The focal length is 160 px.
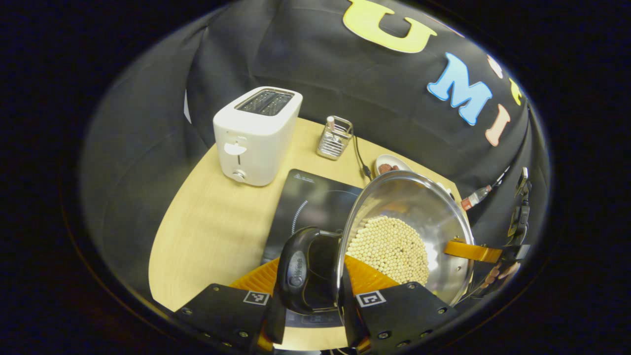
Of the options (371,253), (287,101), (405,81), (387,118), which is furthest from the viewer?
(387,118)

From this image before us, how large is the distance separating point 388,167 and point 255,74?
0.630 m

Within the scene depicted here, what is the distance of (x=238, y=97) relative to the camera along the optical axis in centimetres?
49.4

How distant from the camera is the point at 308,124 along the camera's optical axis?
0.574 metres

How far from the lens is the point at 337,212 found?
296 mm

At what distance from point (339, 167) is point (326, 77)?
0.372m

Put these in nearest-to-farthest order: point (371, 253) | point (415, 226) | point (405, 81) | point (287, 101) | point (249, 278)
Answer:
point (249, 278) < point (371, 253) < point (415, 226) < point (287, 101) < point (405, 81)

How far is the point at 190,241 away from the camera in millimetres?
200

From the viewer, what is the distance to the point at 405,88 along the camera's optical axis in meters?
0.409

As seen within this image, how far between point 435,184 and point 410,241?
0.395 ft

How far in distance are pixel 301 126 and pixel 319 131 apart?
0.067 m

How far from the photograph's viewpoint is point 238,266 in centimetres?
20.8

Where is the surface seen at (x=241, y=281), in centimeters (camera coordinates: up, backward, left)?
(-7.9, -7.7, 4.9)

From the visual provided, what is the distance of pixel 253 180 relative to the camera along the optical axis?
0.990 ft

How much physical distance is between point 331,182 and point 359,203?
0.202m

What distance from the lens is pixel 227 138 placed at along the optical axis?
0.708 feet

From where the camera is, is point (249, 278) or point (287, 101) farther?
point (287, 101)

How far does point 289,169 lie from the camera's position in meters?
0.396

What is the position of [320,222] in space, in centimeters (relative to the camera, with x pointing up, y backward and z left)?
(-8.8, -27.3, -1.1)

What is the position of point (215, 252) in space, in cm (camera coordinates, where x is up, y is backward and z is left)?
(-14.5, -20.9, 17.4)

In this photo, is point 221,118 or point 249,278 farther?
point 221,118

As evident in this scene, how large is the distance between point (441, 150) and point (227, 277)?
98.8cm
